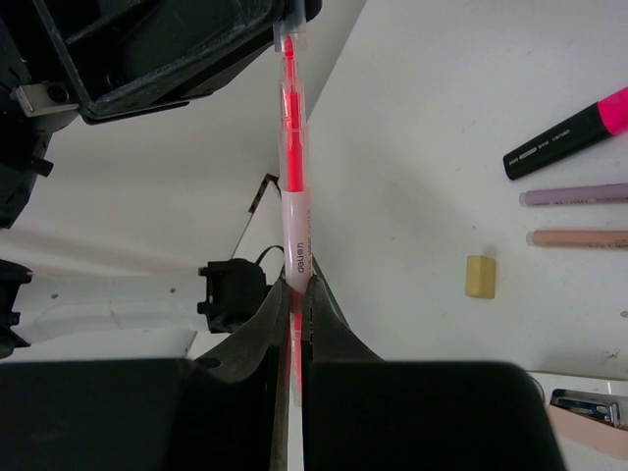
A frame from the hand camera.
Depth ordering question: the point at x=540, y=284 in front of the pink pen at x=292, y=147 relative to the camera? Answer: No
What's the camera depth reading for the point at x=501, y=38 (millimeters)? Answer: Approx. 352 mm
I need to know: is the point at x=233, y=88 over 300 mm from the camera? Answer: Yes
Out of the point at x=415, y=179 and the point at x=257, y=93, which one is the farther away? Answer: The point at x=257, y=93
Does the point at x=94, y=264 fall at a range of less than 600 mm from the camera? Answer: No
